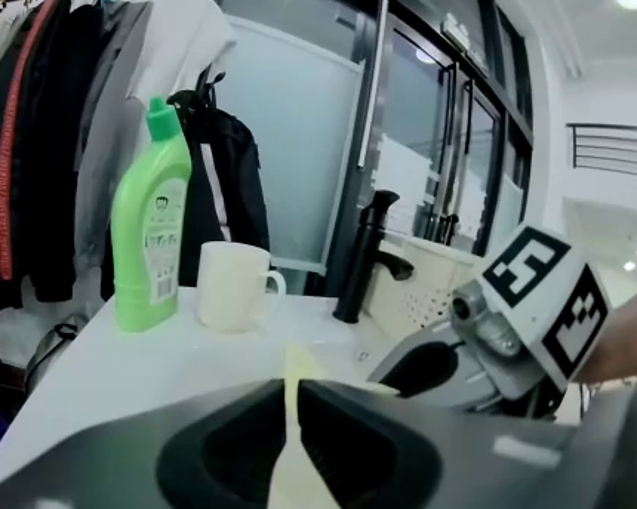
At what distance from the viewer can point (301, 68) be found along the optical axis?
1.013 meters

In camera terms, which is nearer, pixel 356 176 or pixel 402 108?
pixel 356 176

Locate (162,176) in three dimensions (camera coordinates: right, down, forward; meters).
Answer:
(-0.146, -0.077, 0.177)

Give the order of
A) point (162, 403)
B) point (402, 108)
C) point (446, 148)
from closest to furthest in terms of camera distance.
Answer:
point (162, 403), point (402, 108), point (446, 148)

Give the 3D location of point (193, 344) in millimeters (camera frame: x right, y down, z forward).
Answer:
(-132, 96, 204)

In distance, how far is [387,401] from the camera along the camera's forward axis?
7.4 cm

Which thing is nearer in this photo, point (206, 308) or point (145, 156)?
point (145, 156)

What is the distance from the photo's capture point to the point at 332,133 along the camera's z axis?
116.9cm

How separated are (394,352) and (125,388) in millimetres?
231

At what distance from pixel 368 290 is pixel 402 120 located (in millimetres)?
1398

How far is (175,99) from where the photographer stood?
0.344 m

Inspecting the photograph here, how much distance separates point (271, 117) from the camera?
101.2cm

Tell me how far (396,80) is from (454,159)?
70.8cm

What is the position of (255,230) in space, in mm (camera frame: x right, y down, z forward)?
(-137, -55, 475)

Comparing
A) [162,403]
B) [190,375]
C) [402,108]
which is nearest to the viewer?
[162,403]

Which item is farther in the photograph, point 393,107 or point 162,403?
point 393,107

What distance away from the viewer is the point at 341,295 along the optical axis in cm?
35.9

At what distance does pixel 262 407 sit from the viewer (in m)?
0.075

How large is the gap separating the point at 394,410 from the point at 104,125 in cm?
55.2

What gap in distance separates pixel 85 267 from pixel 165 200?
1.024 ft

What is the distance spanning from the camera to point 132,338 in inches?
6.77

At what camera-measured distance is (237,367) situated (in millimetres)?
198

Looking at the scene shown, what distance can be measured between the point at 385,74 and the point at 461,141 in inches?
32.77
